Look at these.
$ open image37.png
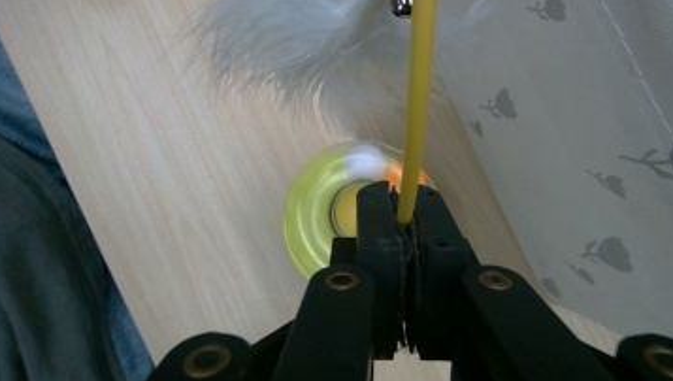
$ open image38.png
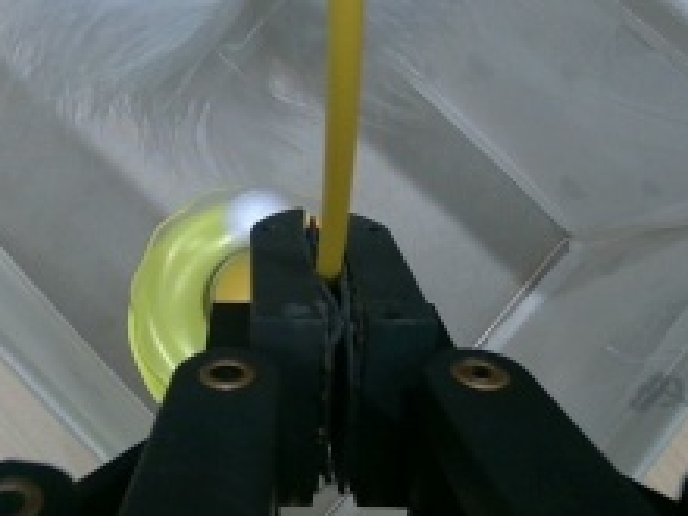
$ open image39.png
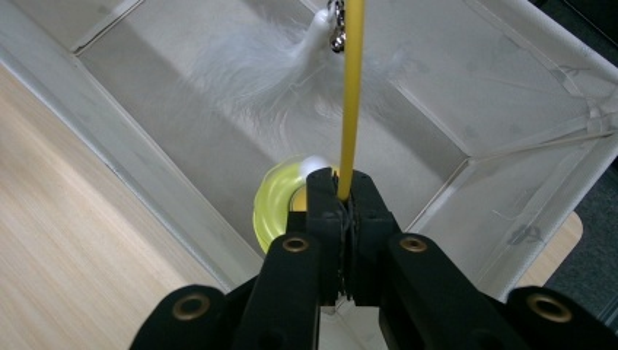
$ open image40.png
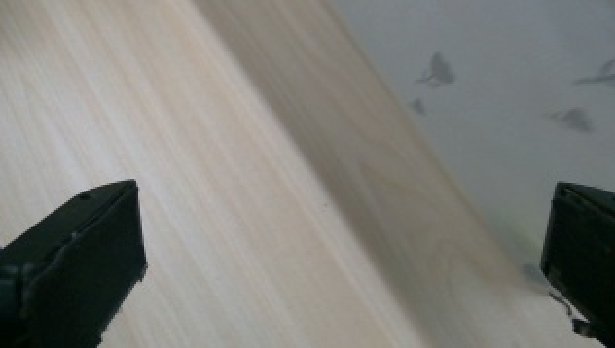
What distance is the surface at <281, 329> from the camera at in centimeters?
That's 28.0cm.

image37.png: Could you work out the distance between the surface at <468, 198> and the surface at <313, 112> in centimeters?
About 13.6cm.

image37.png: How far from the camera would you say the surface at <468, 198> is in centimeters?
Looks like 31.2cm.

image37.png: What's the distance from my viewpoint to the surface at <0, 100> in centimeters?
It's about 33.5cm away.

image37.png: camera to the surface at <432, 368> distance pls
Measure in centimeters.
Around 30.8cm.

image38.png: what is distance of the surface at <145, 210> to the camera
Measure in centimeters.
Its depth is about 41.0cm.

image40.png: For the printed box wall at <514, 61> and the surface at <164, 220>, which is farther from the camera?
It would be the surface at <164, 220>.

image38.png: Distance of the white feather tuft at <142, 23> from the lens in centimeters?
Depth: 42.5cm.

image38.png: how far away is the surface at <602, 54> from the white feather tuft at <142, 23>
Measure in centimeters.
Best guess: 27.4cm.

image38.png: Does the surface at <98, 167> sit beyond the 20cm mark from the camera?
Yes.

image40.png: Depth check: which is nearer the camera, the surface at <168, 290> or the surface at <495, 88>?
The surface at <495, 88> is closest.

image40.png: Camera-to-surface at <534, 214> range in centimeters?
I'd say 22.8cm.

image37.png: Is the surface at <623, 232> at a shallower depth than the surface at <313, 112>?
Yes.

